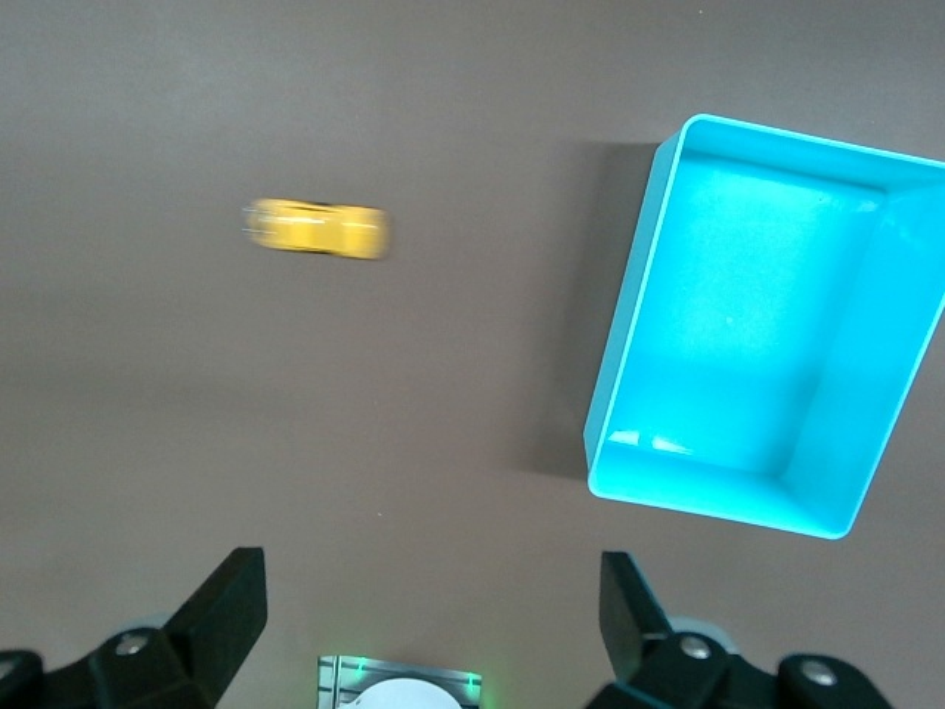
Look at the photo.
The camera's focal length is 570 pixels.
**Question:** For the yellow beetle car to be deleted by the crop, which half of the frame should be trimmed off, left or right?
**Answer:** left

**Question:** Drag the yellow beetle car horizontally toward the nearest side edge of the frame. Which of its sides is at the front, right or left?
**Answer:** left

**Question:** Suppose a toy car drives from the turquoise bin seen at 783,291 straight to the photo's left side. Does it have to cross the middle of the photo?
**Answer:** yes

